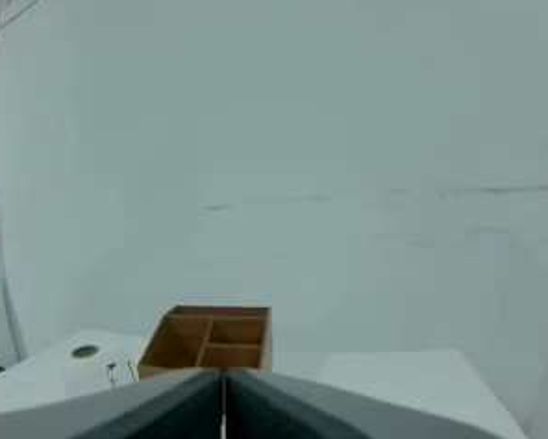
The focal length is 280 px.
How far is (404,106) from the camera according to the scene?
2.246 feet

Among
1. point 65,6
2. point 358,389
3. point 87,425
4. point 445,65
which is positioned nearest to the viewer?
point 87,425

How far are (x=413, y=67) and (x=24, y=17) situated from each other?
1666 millimetres

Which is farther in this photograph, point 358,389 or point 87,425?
point 358,389

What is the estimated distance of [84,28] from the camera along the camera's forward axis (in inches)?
31.67

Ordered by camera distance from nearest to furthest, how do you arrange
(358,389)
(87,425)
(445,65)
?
(87,425)
(358,389)
(445,65)

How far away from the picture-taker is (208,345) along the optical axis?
1.341 ft

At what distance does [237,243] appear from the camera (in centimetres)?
75.5

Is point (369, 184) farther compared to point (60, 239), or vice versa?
point (60, 239)

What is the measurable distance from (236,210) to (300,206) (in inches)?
6.84

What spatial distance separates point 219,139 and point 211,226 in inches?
9.66

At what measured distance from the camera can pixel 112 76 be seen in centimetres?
79.2

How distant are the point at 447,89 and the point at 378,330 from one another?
65.1 centimetres

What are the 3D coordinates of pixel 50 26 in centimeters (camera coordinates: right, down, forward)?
(-91.4, -86.4, 83.0)

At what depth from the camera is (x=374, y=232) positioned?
0.71 meters

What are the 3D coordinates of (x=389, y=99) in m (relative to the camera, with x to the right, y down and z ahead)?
(0.304, -0.306, 0.689)

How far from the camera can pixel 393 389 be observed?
418 mm

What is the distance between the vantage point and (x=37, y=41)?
0.84 metres

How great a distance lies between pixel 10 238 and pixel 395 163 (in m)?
1.49

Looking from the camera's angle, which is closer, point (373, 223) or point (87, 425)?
point (87, 425)

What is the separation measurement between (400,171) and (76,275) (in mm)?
1091

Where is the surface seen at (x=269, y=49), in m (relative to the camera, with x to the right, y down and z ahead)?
(0.001, -0.475, 0.722)

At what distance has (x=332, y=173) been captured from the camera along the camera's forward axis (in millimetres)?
716
